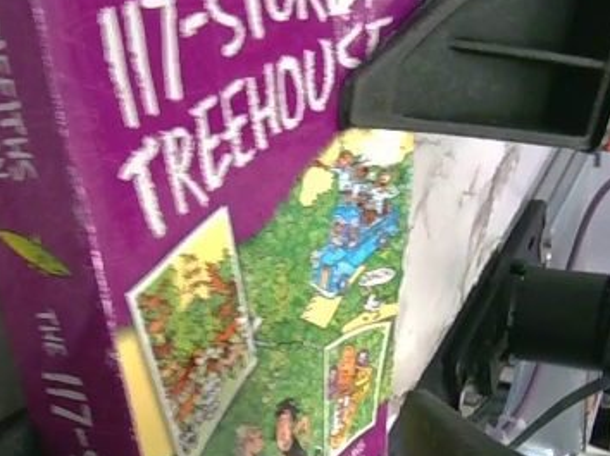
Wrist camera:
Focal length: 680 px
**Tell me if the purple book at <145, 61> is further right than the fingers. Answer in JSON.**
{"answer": false}

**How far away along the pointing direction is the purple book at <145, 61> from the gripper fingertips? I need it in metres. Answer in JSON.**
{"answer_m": 0.020}

